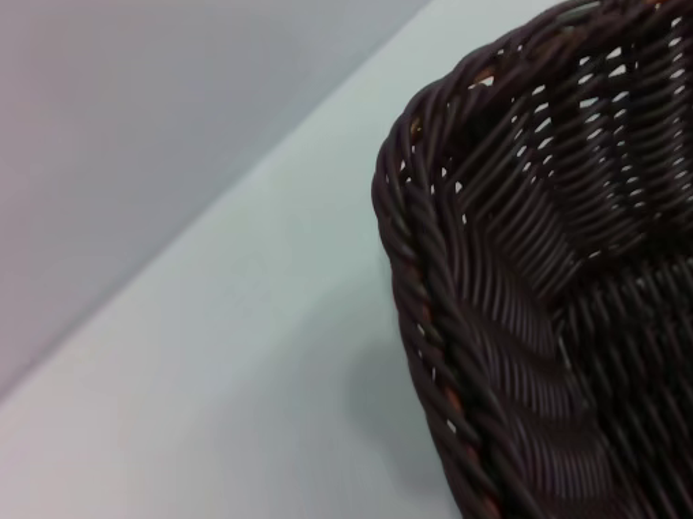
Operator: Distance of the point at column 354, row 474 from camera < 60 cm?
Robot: yes
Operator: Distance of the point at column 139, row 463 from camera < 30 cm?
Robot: no
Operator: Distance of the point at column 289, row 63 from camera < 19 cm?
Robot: no
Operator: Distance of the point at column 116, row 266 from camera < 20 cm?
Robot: no
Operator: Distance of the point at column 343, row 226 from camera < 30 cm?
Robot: no
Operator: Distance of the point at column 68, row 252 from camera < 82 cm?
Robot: yes
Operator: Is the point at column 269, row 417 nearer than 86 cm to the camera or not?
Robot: yes
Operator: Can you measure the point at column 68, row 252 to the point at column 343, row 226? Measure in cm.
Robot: 13.6 cm
